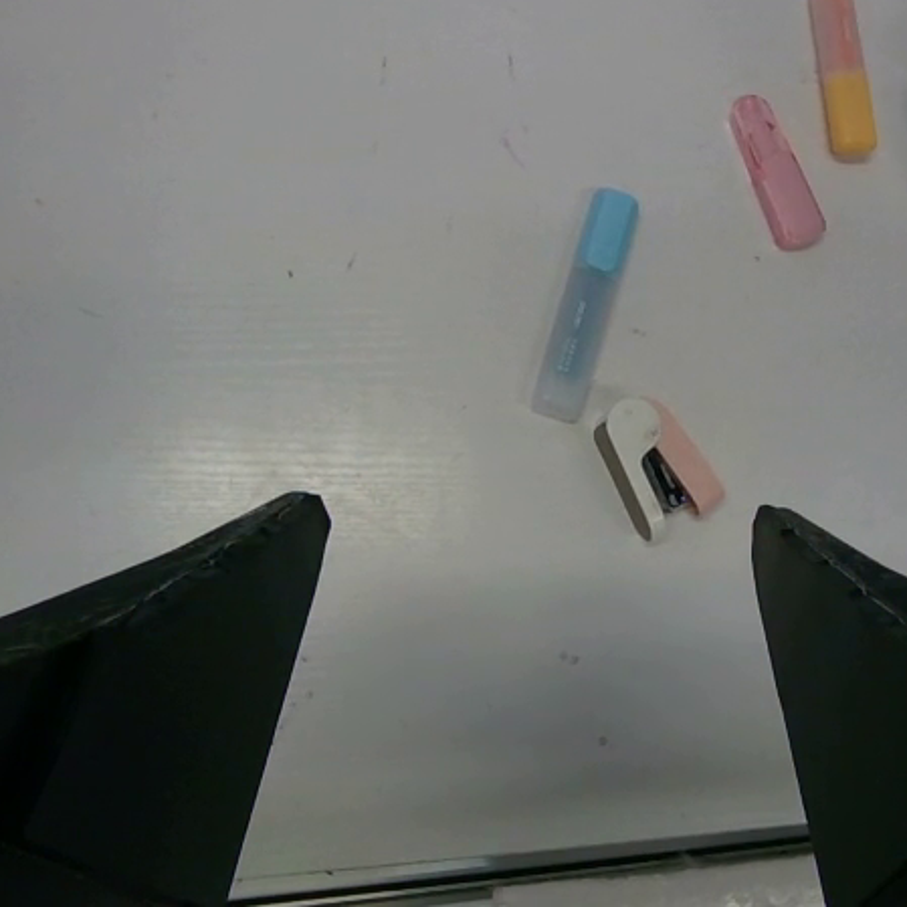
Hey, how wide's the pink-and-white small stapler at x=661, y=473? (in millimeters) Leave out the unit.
40

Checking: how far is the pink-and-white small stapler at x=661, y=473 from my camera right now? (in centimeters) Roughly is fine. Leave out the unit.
36

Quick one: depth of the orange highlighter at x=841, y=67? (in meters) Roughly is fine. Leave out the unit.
0.42

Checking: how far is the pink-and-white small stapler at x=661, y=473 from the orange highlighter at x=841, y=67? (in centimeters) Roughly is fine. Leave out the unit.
24

